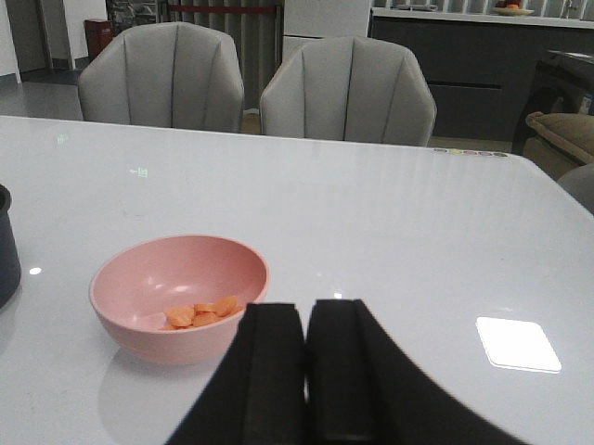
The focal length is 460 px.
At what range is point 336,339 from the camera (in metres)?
0.101

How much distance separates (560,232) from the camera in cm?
60.0

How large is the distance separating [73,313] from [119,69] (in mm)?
1115

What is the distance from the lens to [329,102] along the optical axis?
1.326 metres

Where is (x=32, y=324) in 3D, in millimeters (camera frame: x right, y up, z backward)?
(-219, -95, -386)

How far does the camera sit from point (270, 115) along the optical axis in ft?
4.112

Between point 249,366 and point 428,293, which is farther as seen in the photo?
point 428,293

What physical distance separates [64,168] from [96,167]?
0.046 m

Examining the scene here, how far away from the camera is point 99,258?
485 millimetres

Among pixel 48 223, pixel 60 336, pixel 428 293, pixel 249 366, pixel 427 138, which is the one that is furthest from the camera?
pixel 427 138

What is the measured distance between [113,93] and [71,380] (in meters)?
1.174

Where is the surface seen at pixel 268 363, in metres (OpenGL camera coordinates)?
(-0.005, -0.031, -0.092)

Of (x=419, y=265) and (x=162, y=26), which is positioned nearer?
(x=419, y=265)

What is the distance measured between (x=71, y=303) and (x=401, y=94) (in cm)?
105.4

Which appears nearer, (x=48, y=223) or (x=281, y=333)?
(x=281, y=333)

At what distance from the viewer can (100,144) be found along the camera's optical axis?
0.822 m

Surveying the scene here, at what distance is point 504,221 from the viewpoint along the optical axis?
622 mm

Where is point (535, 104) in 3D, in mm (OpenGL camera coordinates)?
(1038, 463, -1981)

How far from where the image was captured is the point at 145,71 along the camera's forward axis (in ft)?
4.512

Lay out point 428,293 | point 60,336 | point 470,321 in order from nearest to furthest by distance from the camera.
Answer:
point 60,336
point 470,321
point 428,293

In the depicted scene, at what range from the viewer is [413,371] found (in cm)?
8.7

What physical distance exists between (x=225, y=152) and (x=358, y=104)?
2.042 ft

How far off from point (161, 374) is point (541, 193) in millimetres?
633
